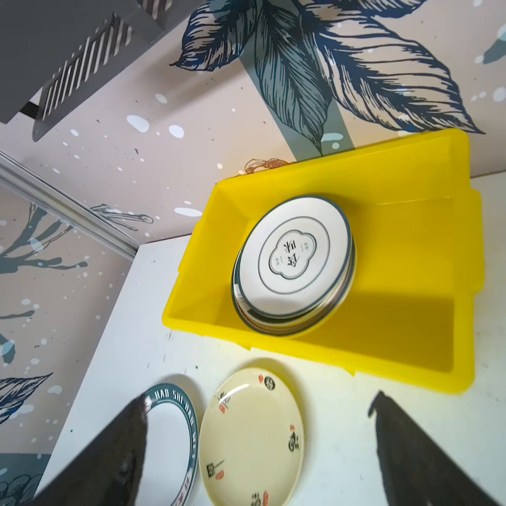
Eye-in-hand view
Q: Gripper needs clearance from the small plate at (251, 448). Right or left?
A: right
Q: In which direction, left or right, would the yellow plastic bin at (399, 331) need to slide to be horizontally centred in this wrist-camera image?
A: left
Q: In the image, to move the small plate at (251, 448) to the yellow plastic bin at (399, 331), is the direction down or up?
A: up
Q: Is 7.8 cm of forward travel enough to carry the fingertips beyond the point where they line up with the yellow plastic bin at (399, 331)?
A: no
